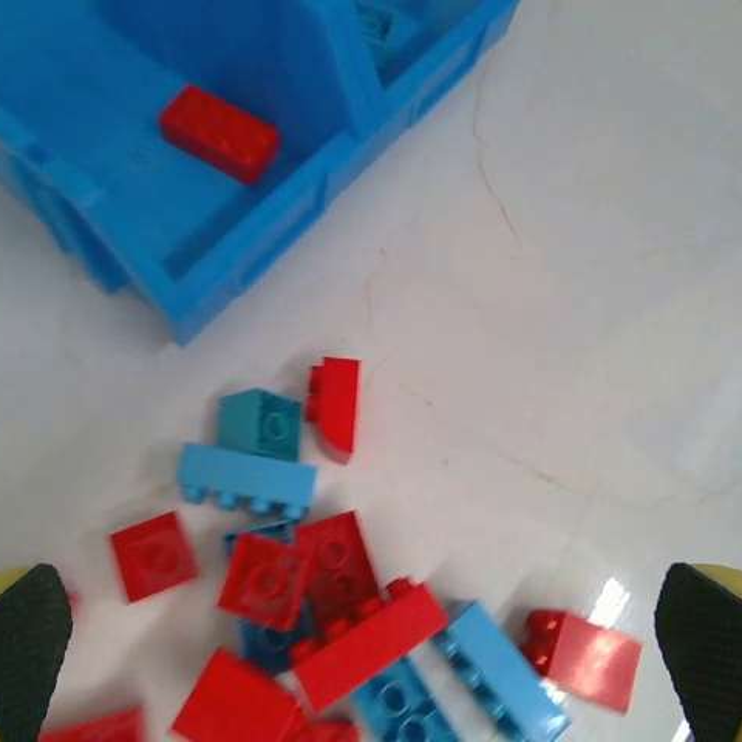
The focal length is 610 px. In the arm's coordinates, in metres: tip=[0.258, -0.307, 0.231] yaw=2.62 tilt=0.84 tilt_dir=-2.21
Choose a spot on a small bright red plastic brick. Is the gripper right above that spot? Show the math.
Small bright red plastic brick: at (265, 586)
Going straight down, the gripper lands at: (306, 610)
Error right in the picture ≈ -0.018 m
Error up in the picture ≈ 0.008 m
Picture right, in the arm's axes = (cos(yaw), sin(yaw)) = (cos(2.62), sin(2.62)) = (-0.867, 0.498)
Picture up, in the arm's axes = (-sin(yaw), cos(yaw)) = (-0.498, -0.867)
Move = error right · picture right + error up · picture up = -0.018 · (-0.867, 0.498) + 0.008 · (-0.498, -0.867) = (0.012, -0.016) m
Goal = tip + move = (0.258, -0.307) + (0.012, -0.016) = (0.270, -0.323) m
Distance to move = √(0.012² + (-0.016)²) = 0.02000 m
Lined up (within 0.02 m)? 0.02000 ≥ 0.02, so no
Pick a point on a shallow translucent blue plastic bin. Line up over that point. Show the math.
Shallow translucent blue plastic bin: at (51, 91)
Going straight down, the gripper lands at: (306, 610)
Error right in the picture ≈ -0.162 m
Error up in the picture ≈ 0.297 m
Picture right, in the arm's axes = (cos(yaw), sin(yaw)) = (cos(2.62), sin(2.62)) = (-0.867, 0.498)
Picture up, in the arm's axes = (-sin(yaw), cos(yaw)) = (-0.498, -0.867)
Move = error right · picture right + error up · picture up = -0.162 · (-0.867, 0.498) + 0.297 · (-0.498, -0.867) = (-0.007, -0.338) m
Goal = tip + move = (0.258, -0.307) + (-0.007, -0.338) = (0.251, -0.645) m
Distance to move = √((-0.007)² + (-0.338)²) = 0.338 m
Lined up before moving (within 0.02 m)? 0.338 ≥ 0.02, so no
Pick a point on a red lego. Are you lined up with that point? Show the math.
Red lego: at (591, 660)
Going straight down, the gripper lands at: (306, 610)
Error right in the picture ≈ 0.127 m
Error up in the picture ≈ -0.023 m
Picture right, in the arm's axes = (cos(yaw), sin(yaw)) = (cos(2.62), sin(2.62)) = (-0.867, 0.498)
Picture up, in the arm's axes = (-sin(yaw), cos(yaw)) = (-0.498, -0.867)
Move = error right · picture right + error up · picture up = 0.127 · (-0.867, 0.498) + (-0.023) · (-0.498, -0.867) = (-0.099, 0.083) m
Goal = tip + move = (0.258, -0.307) + (-0.099, 0.083) = (0.159, -0.224) m
Distance to move = √((-0.099)² + 0.083²) = 0.129 m
Lined up (within 0.02 m)? 0.129 ≥ 0.02, so no
